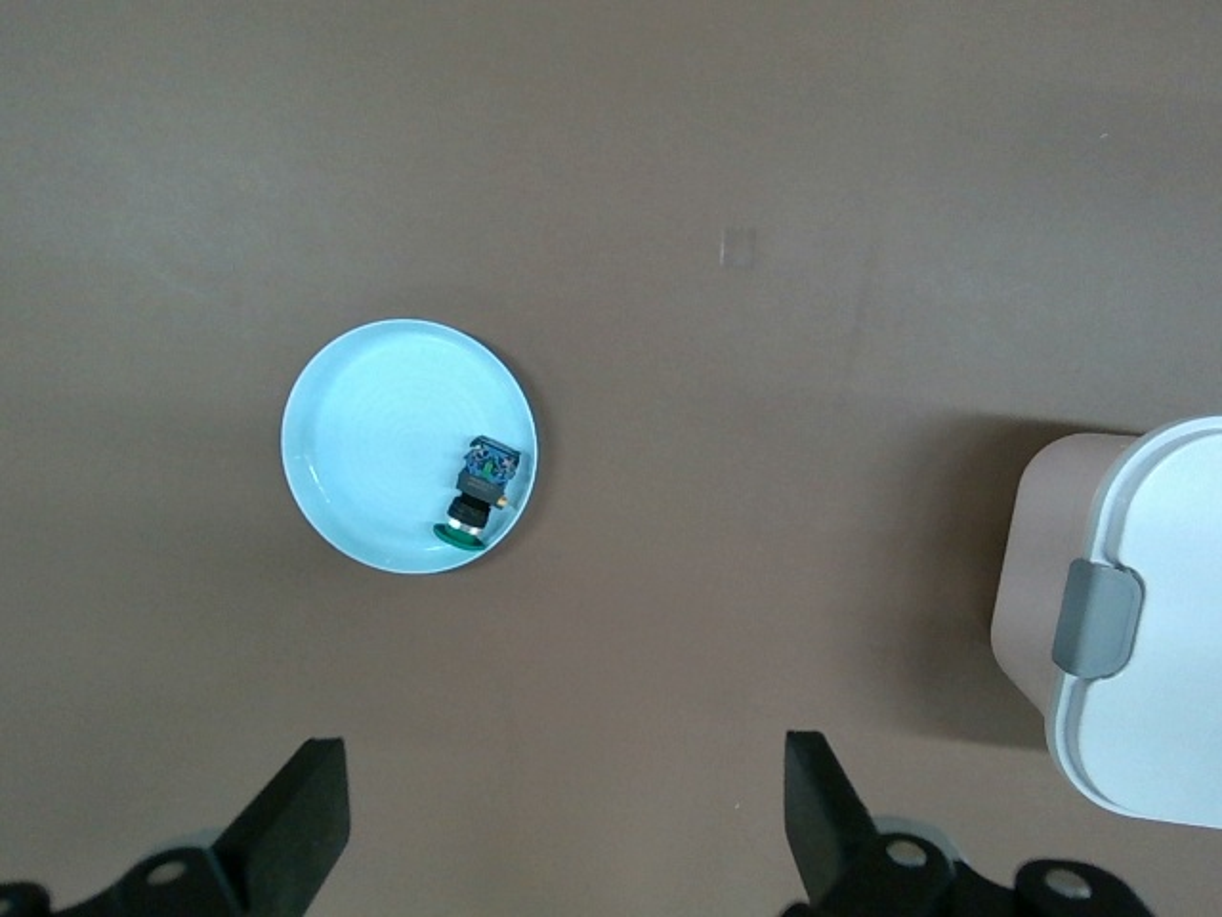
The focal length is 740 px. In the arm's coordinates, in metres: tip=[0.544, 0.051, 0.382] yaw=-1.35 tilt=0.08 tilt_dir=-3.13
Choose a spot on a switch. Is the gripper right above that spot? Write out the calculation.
Switch: pixel (480, 493)
Going straight down, the gripper lands at: (612, 463)
Error right in the image ≈ -0.093 m
Error up in the image ≈ -0.016 m
Image right, in the arm's axes = (cos(yaw), sin(yaw)) = (cos(-1.35), sin(-1.35)) = (0.219, -0.976)
Image up, in the arm's axes = (-sin(yaw), cos(yaw)) = (0.976, 0.219)
Move = error right * image right + error up * image up = -0.093 * (0.219, -0.976) + (-0.016) * (0.976, 0.219) = (-0.036, 0.087) m
Target = tip + move = (0.544, 0.051) + (-0.036, 0.087) = (0.508, 0.138) m
Length of the move = sqrt((-0.036)^2 + 0.087^2) = 0.094 m
Lined up (within 0.02 m)? 0.094 >= 0.02, so no
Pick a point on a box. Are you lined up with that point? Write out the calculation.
Box: pixel (1146, 633)
Going straight down, the gripper lands at: (612, 463)
Error right in the image ≈ 0.298 m
Error up in the image ≈ -0.074 m
Image right, in the arm's axes = (cos(yaw), sin(yaw)) = (cos(-1.35), sin(-1.35)) = (0.219, -0.976)
Image up, in the arm's axes = (-sin(yaw), cos(yaw)) = (0.976, 0.219)
Move = error right * image right + error up * image up = 0.298 * (0.219, -0.976) + (-0.074) * (0.976, 0.219) = (-0.007, -0.307) m
Target = tip + move = (0.544, 0.051) + (-0.007, -0.307) = (0.537, -0.256) m
Length of the move = sqrt((-0.007)^2 + (-0.307)^2) = 0.307 m
Lined up (within 0.02 m)? 0.307 >= 0.02, so no
